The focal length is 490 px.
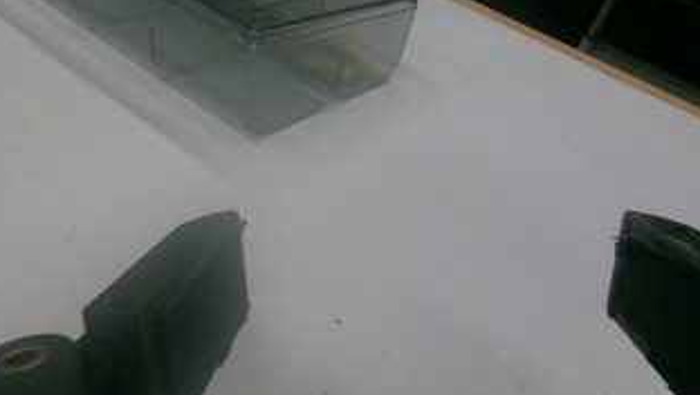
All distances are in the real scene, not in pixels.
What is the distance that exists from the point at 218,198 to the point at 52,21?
0.15 m

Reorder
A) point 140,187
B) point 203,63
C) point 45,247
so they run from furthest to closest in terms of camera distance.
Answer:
point 203,63 > point 140,187 > point 45,247

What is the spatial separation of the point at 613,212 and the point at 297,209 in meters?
0.16

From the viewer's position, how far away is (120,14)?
23.4 cm

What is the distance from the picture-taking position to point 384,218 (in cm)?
19.8

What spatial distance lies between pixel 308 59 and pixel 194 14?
4.8cm

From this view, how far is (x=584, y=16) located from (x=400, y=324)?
1.63m

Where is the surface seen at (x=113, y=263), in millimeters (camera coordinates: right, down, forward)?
(-73, 21, 156)

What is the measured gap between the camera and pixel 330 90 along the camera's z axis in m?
0.24

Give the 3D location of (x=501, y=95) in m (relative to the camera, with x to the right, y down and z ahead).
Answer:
(0.099, -0.066, 0.313)

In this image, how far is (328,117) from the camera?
0.25m

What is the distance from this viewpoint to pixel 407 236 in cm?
19.2

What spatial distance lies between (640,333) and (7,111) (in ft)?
0.74

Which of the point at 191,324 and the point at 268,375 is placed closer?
the point at 191,324

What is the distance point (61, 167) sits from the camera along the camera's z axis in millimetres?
184

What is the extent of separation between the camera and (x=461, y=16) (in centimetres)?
41.6

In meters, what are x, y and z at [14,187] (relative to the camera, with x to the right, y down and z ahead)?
(-0.112, -0.003, 0.172)

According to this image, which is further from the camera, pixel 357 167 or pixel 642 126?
pixel 642 126

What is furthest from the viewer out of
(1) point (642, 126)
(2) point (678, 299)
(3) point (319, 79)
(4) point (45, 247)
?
(1) point (642, 126)

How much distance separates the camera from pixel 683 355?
0.241 ft

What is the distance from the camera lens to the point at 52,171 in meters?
0.18

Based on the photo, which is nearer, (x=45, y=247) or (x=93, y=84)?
(x=45, y=247)

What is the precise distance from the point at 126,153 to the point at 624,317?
18.0cm
